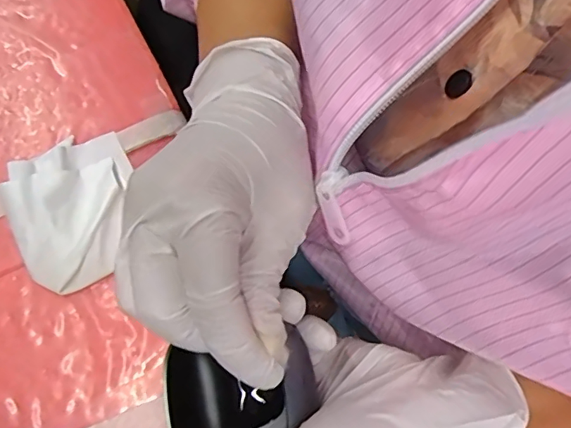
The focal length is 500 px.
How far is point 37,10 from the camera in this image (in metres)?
0.334

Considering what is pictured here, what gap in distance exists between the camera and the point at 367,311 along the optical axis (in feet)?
1.059

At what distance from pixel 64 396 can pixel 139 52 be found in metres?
0.216

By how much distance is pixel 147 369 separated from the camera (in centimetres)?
25.4

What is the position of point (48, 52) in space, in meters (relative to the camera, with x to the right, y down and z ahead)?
(-0.155, -0.106, 0.321)

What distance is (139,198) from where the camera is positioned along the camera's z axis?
181 mm

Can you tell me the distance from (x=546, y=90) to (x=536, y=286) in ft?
0.216

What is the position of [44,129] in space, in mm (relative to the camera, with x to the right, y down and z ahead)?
(-147, -51, 300)

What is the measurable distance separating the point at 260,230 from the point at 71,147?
16.1 centimetres

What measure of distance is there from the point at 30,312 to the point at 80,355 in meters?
0.037

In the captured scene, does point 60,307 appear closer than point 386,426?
No

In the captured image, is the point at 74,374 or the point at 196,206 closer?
the point at 196,206

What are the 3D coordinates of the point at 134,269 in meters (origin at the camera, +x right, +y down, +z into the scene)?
(-0.055, 0.020, 0.180)

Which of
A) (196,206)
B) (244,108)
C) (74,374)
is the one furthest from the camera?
(74,374)

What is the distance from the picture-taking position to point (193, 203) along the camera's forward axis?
0.559 feet

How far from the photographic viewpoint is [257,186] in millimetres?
189

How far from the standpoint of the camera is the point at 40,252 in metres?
0.265

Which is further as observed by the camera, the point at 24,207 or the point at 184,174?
the point at 24,207

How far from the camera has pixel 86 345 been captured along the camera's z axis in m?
0.256

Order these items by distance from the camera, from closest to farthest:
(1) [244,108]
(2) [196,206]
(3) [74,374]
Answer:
(2) [196,206] → (1) [244,108] → (3) [74,374]

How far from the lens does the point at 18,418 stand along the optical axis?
0.240m

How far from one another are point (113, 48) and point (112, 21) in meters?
0.023

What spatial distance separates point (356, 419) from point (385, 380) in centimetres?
2.3
